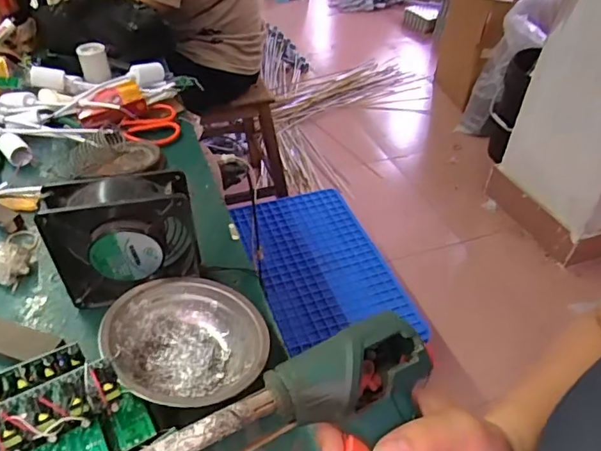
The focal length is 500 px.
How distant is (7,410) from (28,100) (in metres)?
0.51

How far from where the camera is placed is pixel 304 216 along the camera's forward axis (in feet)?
4.23

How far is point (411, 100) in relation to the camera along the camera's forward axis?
2377 mm

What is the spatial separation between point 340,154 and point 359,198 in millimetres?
262

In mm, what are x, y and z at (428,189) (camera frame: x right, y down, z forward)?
(474, -134, 1877)

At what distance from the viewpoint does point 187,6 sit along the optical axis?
1054mm

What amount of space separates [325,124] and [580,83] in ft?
3.31

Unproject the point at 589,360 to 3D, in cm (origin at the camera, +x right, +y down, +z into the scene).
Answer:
(22.3, 10.4, 39.5)

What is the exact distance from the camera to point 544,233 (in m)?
1.59

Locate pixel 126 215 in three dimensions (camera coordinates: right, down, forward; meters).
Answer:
(-0.151, -0.009, 0.430)

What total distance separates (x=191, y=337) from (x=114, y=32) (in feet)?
2.02

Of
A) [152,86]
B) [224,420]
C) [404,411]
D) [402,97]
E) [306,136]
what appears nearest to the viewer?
[224,420]

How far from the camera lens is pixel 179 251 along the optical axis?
494 millimetres

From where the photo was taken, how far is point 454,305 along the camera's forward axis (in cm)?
150.8

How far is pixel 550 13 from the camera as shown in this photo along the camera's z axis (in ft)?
6.17

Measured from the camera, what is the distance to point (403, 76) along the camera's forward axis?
8.274 feet

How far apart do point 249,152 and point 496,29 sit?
110.5 centimetres

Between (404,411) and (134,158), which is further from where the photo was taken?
(134,158)

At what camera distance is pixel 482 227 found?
169.3 centimetres

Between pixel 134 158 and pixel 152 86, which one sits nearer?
pixel 134 158

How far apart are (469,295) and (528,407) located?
1.25 m

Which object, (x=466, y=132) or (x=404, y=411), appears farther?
(x=466, y=132)

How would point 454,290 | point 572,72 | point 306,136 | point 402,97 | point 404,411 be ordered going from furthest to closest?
point 402,97, point 306,136, point 454,290, point 572,72, point 404,411
